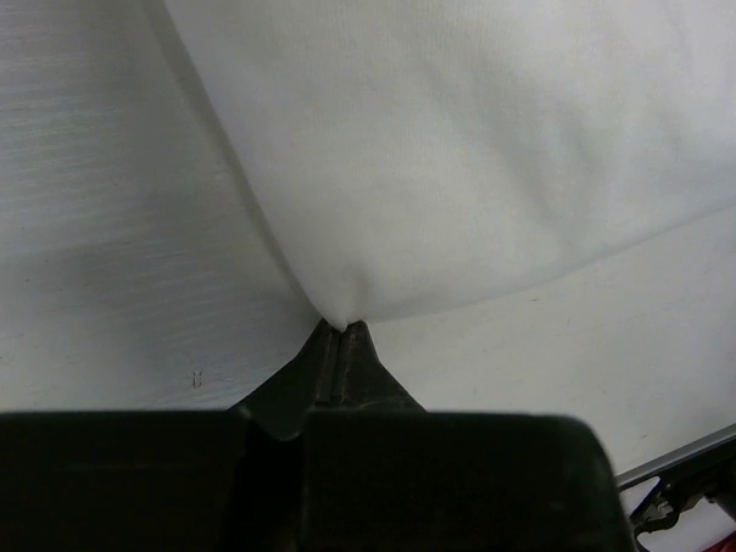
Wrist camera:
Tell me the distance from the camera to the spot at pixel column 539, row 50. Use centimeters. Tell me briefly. The depth is 12.5 cm.
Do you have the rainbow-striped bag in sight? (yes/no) No.
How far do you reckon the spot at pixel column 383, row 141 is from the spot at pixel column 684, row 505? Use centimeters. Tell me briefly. Approximately 47.3 cm.
